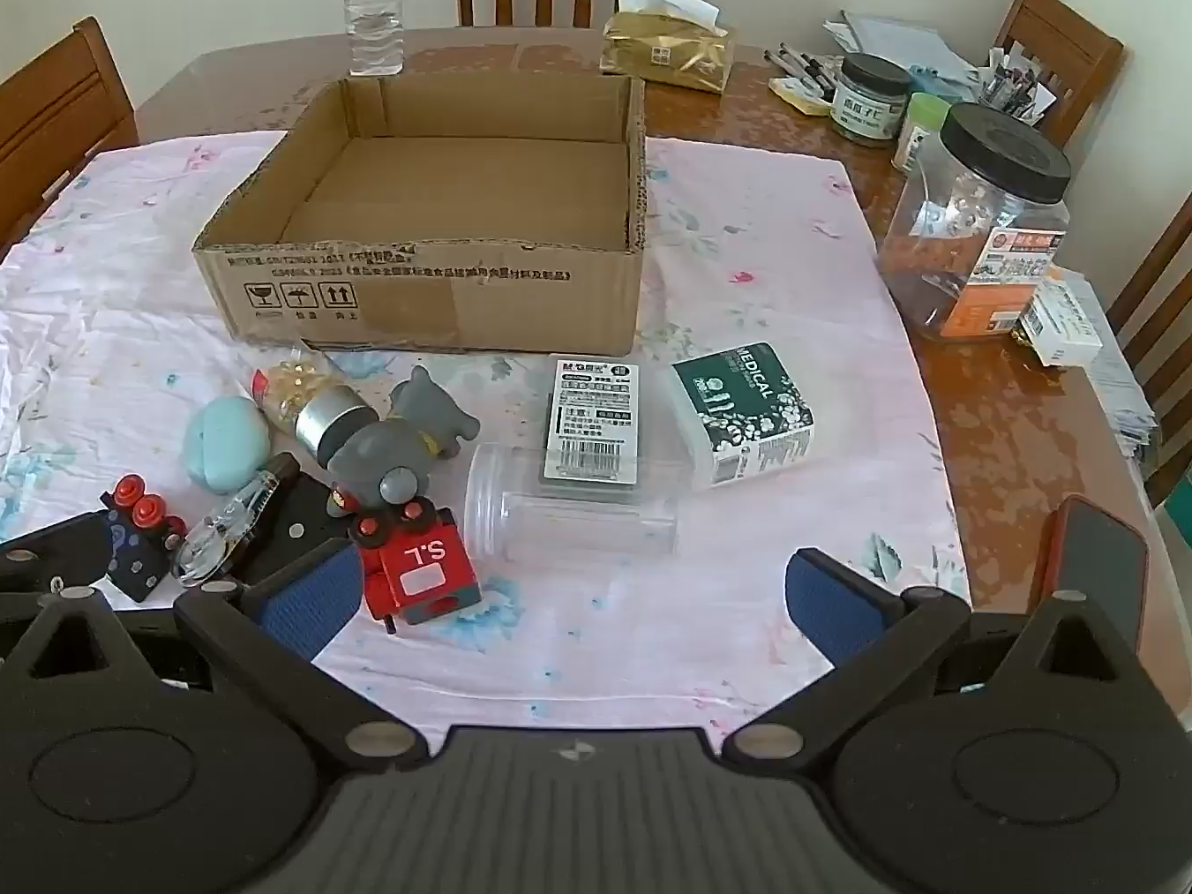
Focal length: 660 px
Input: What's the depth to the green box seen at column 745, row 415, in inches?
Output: About 11.8 in.
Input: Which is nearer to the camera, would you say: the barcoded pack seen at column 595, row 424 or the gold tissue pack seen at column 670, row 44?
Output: The barcoded pack sits closer.
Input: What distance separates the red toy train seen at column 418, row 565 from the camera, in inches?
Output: That's 10.4 in.
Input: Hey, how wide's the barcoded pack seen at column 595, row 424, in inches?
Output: About 1.8 in, judging by the image.
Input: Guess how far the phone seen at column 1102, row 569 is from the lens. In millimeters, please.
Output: It's about 273 mm away.
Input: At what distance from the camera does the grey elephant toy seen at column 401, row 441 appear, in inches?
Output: 11.1 in, roughly.
